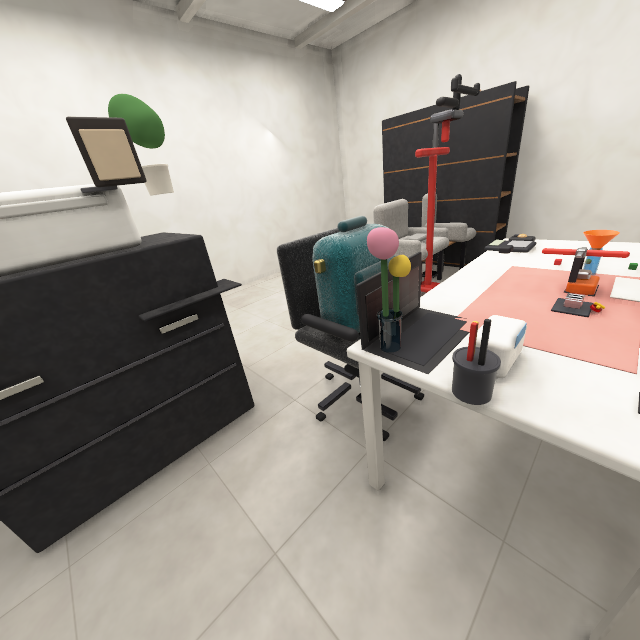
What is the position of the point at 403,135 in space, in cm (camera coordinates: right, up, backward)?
(105.2, 232.4, -354.0)

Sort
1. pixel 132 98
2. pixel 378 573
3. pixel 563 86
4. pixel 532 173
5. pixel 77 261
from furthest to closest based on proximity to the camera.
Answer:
pixel 532 173 → pixel 563 86 → pixel 132 98 → pixel 77 261 → pixel 378 573

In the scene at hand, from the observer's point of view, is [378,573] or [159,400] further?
[159,400]

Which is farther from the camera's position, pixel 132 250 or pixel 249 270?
pixel 249 270

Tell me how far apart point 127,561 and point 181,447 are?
489mm

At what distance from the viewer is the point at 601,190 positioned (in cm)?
295.0

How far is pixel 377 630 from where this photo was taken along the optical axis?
86.5cm

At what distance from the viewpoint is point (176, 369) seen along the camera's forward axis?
141.3cm

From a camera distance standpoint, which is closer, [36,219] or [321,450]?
[36,219]

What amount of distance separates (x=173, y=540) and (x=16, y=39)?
12.812ft

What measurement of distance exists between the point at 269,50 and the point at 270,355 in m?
4.119

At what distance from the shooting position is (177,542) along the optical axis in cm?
116.4

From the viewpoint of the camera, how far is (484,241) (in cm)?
336.4

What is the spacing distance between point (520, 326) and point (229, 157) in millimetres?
4055

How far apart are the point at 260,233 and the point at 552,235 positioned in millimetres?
3817

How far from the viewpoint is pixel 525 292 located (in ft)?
3.578

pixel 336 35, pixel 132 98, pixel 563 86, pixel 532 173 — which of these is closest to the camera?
pixel 132 98

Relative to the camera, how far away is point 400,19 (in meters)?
3.598

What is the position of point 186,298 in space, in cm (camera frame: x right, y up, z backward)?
(-64.7, 10.4, -136.2)

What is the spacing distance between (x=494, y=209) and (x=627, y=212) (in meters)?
1.230

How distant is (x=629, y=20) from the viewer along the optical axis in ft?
8.003

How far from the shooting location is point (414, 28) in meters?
3.532

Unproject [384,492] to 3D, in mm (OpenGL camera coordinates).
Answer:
(283, -758, -1234)
